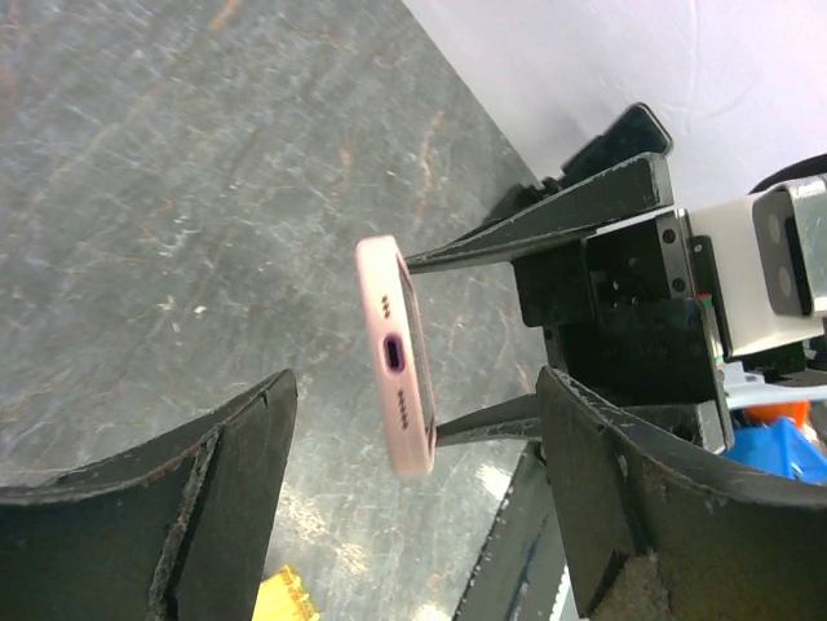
> is it lined up with the phone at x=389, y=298 within 3 cm or not
[1] Yes
[2] No
1
